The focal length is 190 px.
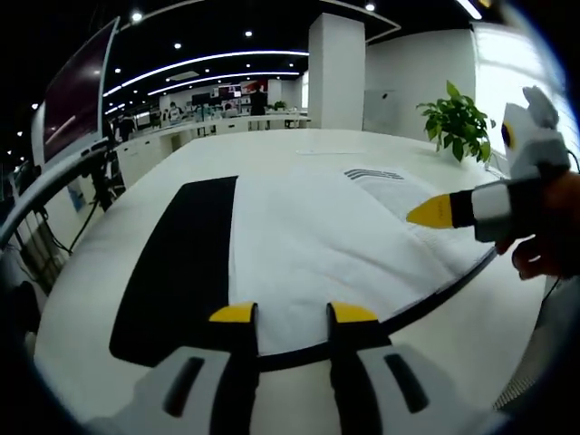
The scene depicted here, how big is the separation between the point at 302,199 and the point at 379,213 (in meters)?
0.100

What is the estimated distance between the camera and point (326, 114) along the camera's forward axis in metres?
2.479

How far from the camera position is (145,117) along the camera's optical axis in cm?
408.9

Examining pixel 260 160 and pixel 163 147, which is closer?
pixel 260 160

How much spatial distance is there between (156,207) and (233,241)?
0.588 ft

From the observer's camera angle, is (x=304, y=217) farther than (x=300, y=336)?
Yes

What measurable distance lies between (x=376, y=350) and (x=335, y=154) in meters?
0.486

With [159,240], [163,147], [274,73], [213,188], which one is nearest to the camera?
[159,240]

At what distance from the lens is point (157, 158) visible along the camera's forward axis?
1.880m

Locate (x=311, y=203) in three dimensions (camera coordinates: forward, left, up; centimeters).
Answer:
(24.0, -2.4, 1.8)

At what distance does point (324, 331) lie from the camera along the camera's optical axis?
4.11 inches

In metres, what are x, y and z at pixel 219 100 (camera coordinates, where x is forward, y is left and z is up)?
(4.019, 1.881, 3.042)

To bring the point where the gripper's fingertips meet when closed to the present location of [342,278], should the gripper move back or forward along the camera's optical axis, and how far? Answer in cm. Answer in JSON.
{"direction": "forward", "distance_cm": 2.3}

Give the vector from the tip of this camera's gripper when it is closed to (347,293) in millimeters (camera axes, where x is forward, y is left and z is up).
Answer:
(12, -37, 3)

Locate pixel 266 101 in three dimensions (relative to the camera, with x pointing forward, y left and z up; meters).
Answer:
(3.862, 0.595, 2.703)

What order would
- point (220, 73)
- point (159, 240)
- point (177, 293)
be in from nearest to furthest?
point (177, 293) → point (159, 240) → point (220, 73)

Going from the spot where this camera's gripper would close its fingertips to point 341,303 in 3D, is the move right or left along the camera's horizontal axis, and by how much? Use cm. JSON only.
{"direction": "right", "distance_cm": 2.8}

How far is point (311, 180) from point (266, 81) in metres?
6.928

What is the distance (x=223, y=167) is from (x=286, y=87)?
271.78 inches

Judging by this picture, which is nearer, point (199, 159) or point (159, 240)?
point (159, 240)

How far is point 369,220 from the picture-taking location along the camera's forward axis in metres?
0.201

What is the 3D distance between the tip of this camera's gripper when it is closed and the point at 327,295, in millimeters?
25

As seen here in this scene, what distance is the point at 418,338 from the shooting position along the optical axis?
91 millimetres

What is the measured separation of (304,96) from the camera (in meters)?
5.578

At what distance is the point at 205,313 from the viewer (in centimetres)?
11.5

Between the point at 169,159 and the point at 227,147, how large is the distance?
221 mm

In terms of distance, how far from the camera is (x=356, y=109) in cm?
254.1
